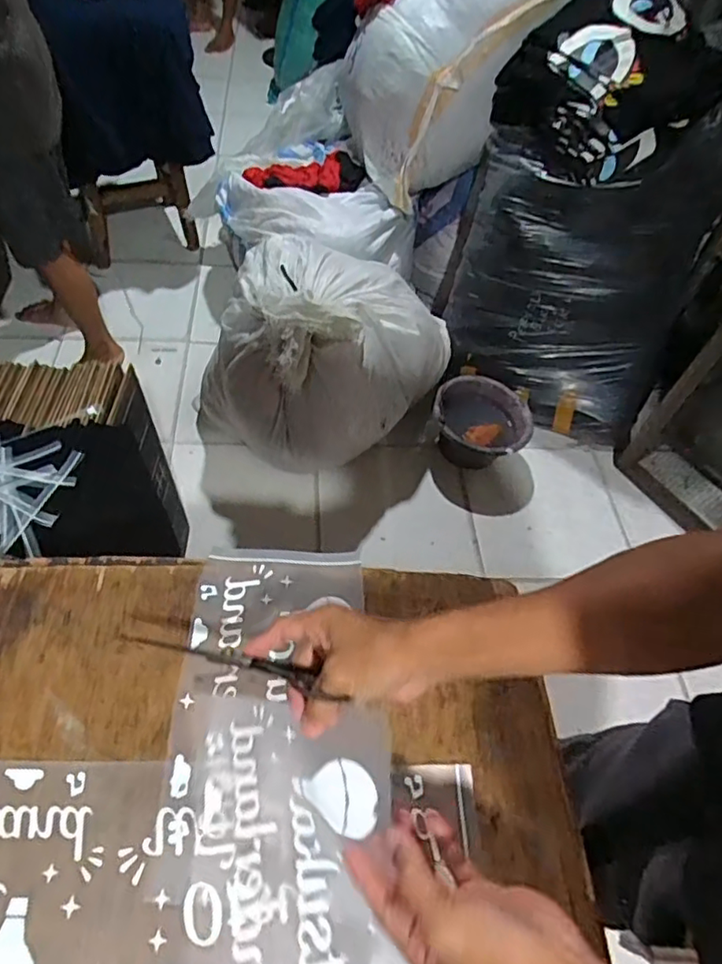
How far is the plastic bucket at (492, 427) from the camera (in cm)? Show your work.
Opposite edges: (434, 417), (532, 417)
Real size ~ 27.2 cm
Size in pixels = 532 - 434 = 98 px
Focal length ~ 590 px
Distance from the camera = focal length * real size / size in pixels = 590 * 27.2 / 98 = 163.8 cm
